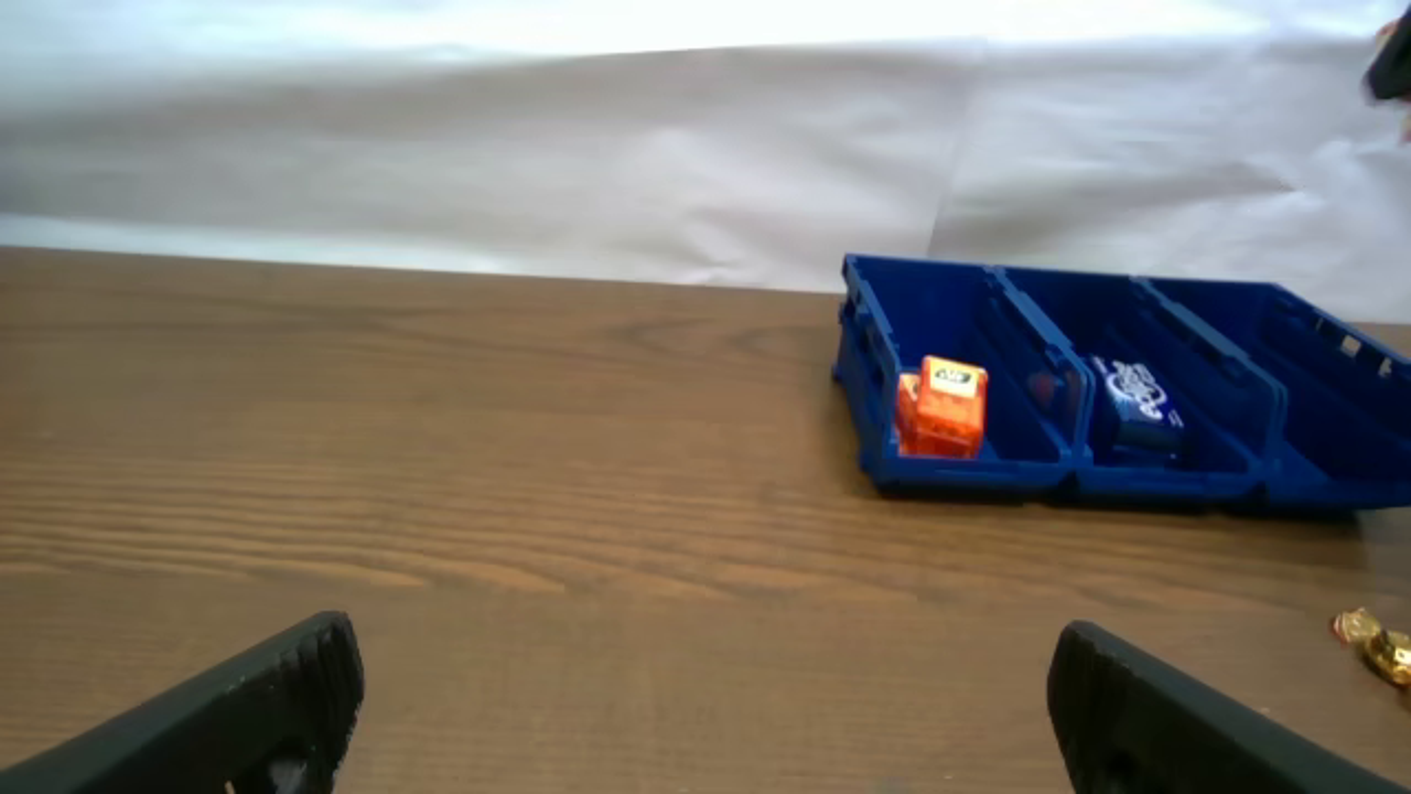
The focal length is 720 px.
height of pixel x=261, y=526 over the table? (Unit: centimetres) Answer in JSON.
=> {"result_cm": 0.0}
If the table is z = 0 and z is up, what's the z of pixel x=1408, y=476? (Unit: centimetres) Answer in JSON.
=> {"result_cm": 3.9}
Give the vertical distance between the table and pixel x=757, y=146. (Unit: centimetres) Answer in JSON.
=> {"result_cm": 12.3}
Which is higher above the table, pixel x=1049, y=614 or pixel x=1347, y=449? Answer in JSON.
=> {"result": "pixel x=1347, y=449"}
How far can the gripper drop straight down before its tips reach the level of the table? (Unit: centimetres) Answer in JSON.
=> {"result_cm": 17.0}
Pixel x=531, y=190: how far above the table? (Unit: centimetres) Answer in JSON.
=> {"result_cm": 7.5}
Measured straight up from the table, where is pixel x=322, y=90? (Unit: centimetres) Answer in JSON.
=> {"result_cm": 14.1}
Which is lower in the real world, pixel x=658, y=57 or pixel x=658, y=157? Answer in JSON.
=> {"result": "pixel x=658, y=157"}
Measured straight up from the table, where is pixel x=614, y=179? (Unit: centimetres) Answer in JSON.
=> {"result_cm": 8.9}
